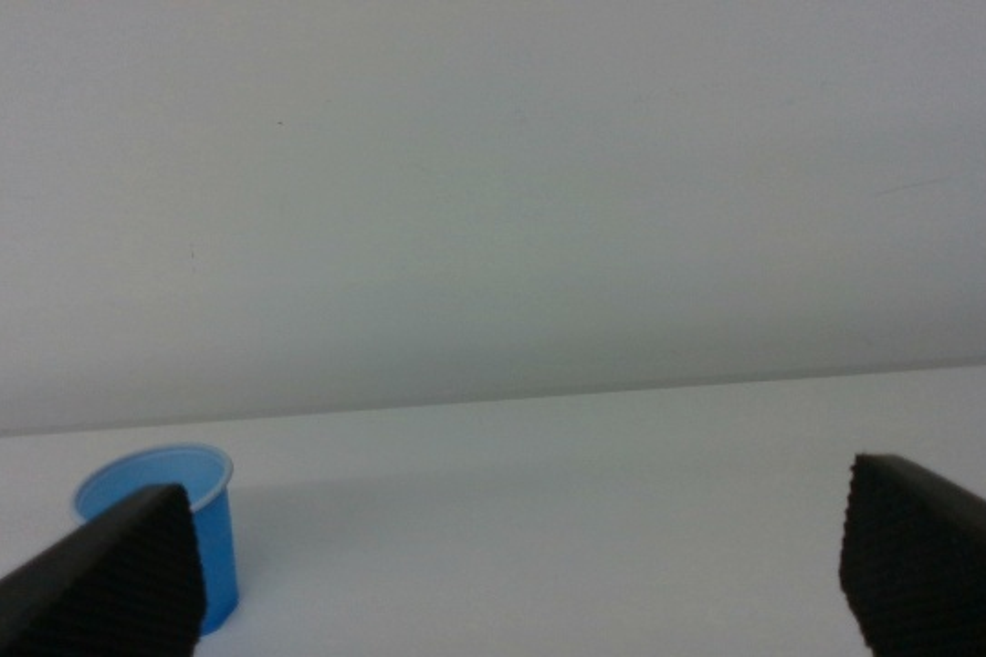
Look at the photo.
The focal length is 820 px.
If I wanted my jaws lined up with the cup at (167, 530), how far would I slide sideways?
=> left: 49 mm
